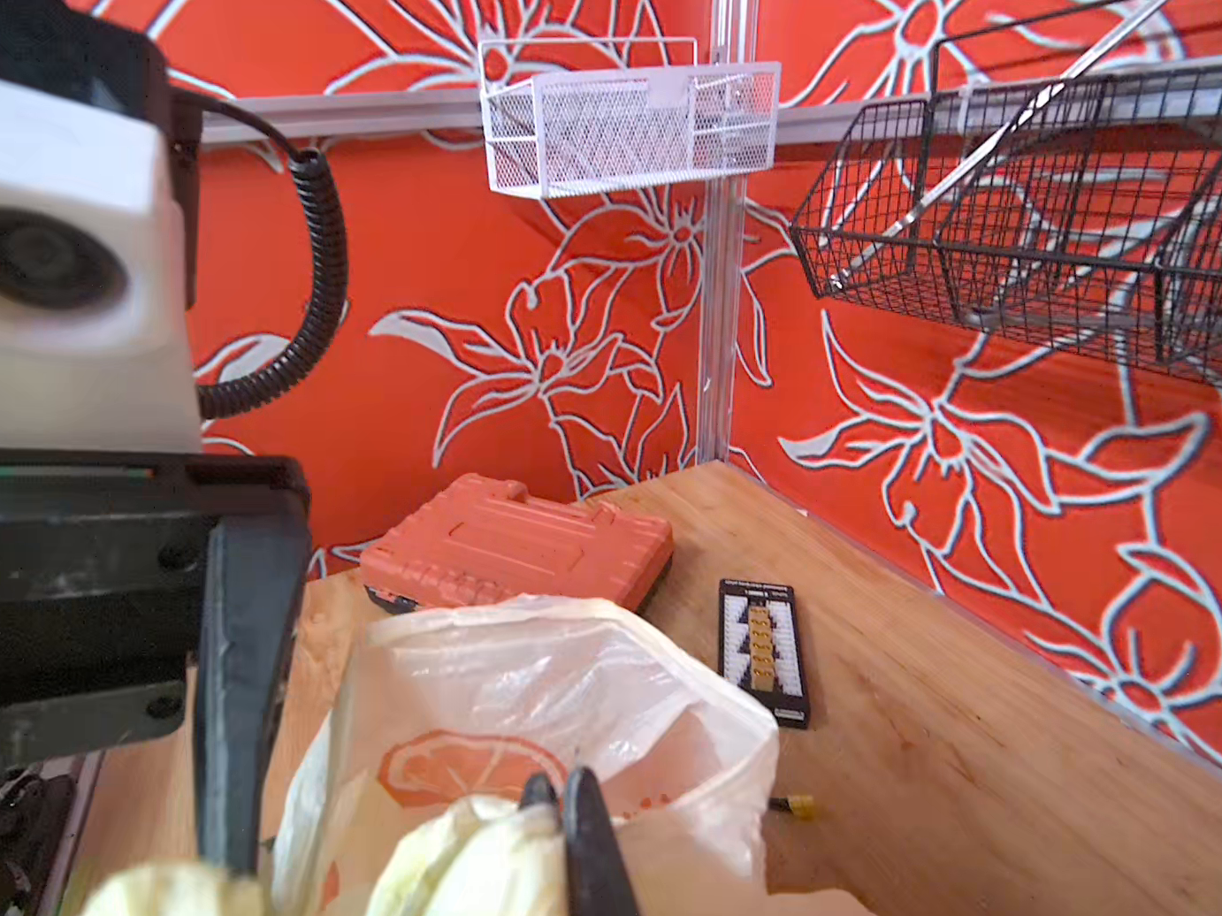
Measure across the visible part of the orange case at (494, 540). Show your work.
Actual size ≈ 29.5 cm
Edge pixels: (381, 539), (673, 543)
Size in the image = √((673 - 381)² + (543 - 539)²) = 292 px
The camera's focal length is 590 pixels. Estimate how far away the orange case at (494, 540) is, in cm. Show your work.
Distance from the camera = focal length · actual size / size in the image = 590 · 29.5 / 292 = 59.6 cm
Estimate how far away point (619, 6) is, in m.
0.624
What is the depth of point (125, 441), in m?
0.132
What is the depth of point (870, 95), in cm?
54.8
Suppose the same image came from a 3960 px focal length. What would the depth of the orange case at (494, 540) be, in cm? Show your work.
Distance from the camera = focal length · actual size / size in the image = 3960 · 29.5 / 292 = 400.1 cm
